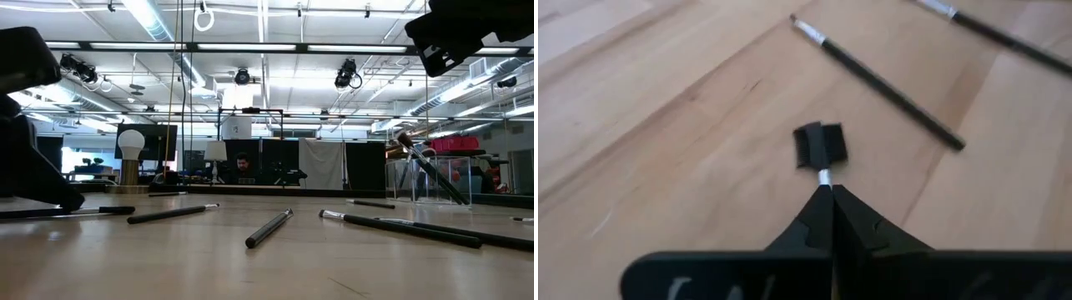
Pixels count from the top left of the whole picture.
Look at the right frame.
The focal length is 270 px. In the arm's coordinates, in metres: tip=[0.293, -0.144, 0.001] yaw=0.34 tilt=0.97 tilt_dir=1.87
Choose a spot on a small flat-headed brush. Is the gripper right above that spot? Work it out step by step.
Small flat-headed brush: pixel (820, 146)
Where the gripper would land: (828, 211)
Offset right in the image ≈ -0.003 m
Offset up in the image ≈ 0.030 m
Image right, in the arm's axes = (cos(yaw), sin(yaw)) = (cos(0.34), sin(0.34)) = (0.943, 0.333)
Image up, in the arm's axes = (-sin(yaw), cos(yaw)) = (-0.333, 0.943)
Move = offset right * image right + offset up * image up = -0.003 * (0.943, 0.333) + 0.030 * (-0.333, 0.943) = (-0.013, 0.027) m
Target = tip + move = (0.293, -0.144) + (-0.013, 0.027) = (0.280, -0.117) m
Distance to move = sqrt((-0.013)^2 + 0.027^2) = 0.030 m
Lined up (within 0.02 m)? 0.030 >= 0.02, so no
